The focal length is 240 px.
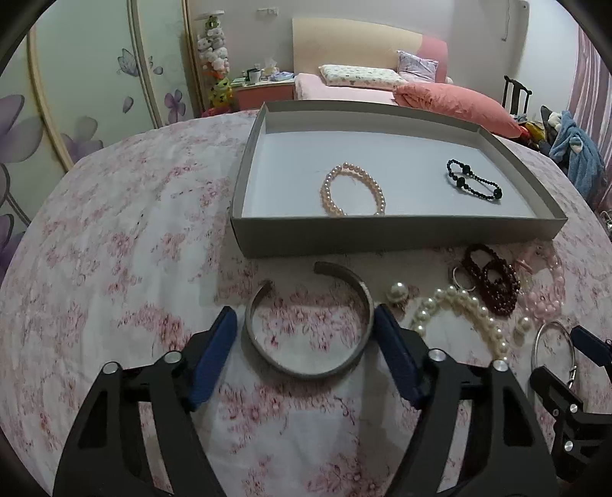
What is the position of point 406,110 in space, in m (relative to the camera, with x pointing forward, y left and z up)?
(0.252, -0.132, 0.181)

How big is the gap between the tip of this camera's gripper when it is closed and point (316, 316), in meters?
0.01

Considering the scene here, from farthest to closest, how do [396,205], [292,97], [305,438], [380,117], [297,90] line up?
[292,97]
[297,90]
[380,117]
[396,205]
[305,438]

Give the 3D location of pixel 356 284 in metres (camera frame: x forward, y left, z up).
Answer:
(0.130, -0.029, -0.020)

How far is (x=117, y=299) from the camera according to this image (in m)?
0.12

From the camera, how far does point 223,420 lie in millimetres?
87

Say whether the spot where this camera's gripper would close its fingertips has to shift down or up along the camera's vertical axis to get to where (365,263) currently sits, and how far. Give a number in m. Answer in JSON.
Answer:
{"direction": "up", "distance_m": 0.026}

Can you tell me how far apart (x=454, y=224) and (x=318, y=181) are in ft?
0.37

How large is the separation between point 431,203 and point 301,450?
19.8cm

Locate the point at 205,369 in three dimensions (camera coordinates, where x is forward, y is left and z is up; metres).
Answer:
(0.074, 0.037, -0.045)

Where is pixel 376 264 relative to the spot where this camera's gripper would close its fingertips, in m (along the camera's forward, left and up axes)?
(0.012, -0.045, 0.025)

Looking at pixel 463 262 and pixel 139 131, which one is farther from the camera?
pixel 139 131

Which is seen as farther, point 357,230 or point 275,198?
point 275,198

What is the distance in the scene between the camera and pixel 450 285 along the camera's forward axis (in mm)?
125

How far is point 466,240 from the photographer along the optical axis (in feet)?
0.47

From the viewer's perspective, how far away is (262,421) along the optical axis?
8.8cm

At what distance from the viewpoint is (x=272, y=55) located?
59.49 inches

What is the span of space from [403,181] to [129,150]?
0.39m

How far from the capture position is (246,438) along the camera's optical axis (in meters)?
0.08

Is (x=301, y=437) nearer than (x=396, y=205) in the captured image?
Yes

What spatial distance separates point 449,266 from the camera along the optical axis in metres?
0.14

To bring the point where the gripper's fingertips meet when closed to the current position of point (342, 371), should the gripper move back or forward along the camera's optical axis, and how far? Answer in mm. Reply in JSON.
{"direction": "back", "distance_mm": 27}

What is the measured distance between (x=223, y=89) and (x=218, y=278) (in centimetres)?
201.8

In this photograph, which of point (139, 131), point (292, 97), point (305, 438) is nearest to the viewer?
point (305, 438)

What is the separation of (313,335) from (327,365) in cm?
1.8

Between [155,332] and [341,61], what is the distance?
221.7 cm

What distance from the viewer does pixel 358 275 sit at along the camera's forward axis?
0.14 m
